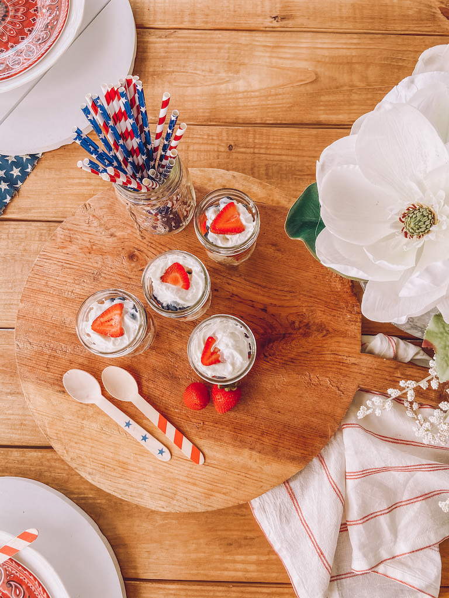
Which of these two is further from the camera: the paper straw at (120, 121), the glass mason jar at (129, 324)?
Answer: the glass mason jar
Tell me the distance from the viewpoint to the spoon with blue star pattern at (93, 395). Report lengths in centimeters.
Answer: About 67 cm.
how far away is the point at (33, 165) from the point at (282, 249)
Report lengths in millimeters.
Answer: Looks like 340 mm.
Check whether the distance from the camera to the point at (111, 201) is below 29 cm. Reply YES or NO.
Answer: NO
